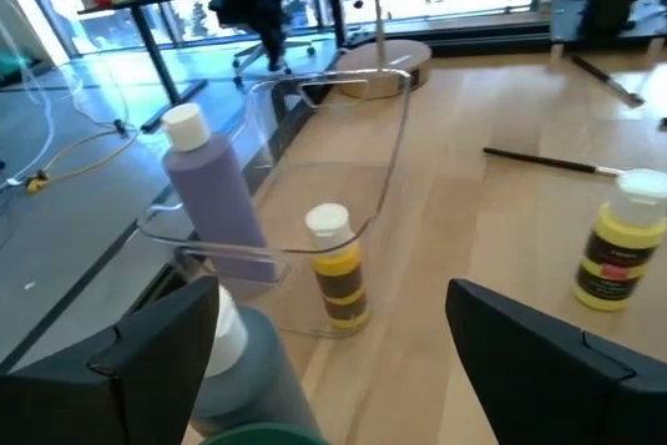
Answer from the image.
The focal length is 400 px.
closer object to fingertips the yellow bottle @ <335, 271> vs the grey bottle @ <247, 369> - The grey bottle
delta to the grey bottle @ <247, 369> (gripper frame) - 0.027 metres left, then 0.045 metres down, then 0.024 metres forward
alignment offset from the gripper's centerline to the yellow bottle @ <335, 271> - 0.017 metres right, then 0.064 metres down
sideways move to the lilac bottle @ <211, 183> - 0.068 metres left
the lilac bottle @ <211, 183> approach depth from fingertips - 0.173 metres
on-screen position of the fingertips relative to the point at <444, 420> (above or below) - Above
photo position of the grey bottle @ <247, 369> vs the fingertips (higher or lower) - Lower
